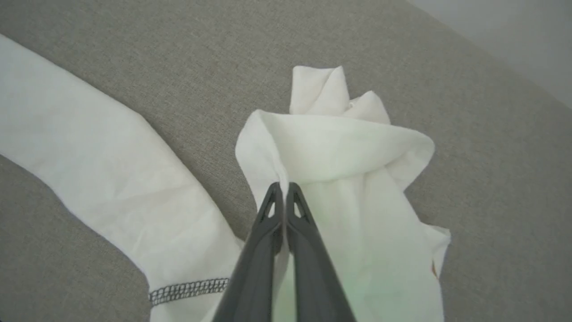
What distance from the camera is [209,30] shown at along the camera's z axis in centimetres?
19.9

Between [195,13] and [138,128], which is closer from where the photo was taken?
[138,128]

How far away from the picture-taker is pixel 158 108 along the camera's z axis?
176 millimetres

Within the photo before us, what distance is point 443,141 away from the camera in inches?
8.07

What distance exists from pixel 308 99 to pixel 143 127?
13.1 cm

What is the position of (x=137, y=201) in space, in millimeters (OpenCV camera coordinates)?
(-103, 29, 154)

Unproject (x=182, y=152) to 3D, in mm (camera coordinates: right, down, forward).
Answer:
(-79, -6, 171)

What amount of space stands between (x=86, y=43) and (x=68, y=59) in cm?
2.1

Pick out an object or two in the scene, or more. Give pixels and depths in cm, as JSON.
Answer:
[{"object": "garment", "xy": [339, 147], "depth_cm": 14.8}]

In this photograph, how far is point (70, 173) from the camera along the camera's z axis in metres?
0.159

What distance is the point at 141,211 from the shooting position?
0.503 feet

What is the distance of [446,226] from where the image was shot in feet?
0.605

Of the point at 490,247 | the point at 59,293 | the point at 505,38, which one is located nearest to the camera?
the point at 59,293

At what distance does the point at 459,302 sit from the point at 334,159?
0.160 m

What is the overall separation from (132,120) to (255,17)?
0.146m

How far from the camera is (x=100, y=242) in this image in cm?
15.9

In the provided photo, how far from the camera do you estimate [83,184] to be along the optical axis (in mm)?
157

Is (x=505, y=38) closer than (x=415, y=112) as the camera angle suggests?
No
